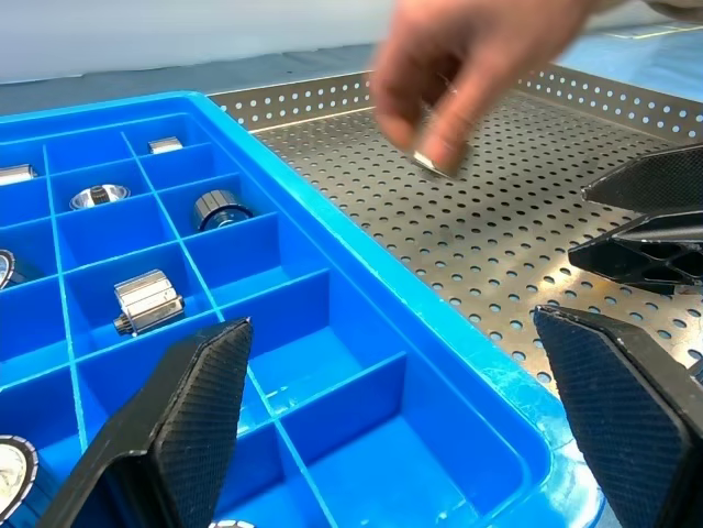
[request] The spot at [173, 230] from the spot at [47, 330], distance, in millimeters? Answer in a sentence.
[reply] The distance from the spot at [173, 230] to the spot at [47, 330] is 69 mm.
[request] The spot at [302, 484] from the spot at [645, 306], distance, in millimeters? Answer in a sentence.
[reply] The distance from the spot at [302, 484] to the spot at [645, 306] is 208 mm.
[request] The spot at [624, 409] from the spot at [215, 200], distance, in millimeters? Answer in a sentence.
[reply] The distance from the spot at [624, 409] to the spot at [215, 200] is 210 mm.
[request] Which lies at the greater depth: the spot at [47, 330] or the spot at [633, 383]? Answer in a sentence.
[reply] Out of the spot at [47, 330] and the spot at [633, 383], the one further from the camera is the spot at [47, 330].
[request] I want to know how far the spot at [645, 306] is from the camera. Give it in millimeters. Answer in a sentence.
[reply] The spot at [645, 306] is at a depth of 233 mm.
